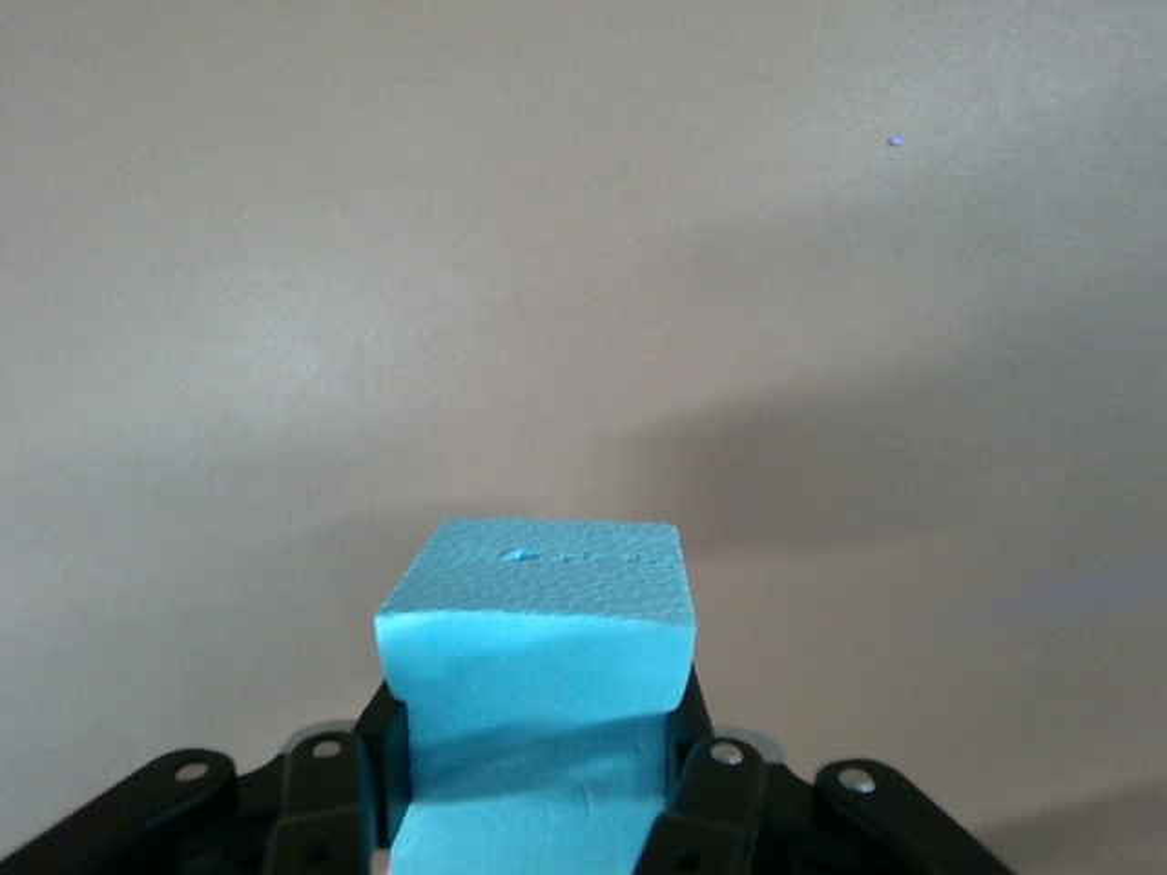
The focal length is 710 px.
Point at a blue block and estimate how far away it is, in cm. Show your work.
Position in the image: (537, 638)
Edges: (400, 697), (681, 697)
Apparent size = 681 - 400 = 281 px
Physical size ~ 5.3 cm
Depth = focal length * physical size / apparent size = 710 * 5.3 / 281 = 13.4 cm
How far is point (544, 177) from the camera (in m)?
0.277
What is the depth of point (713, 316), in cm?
28.6
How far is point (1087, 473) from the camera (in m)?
0.294
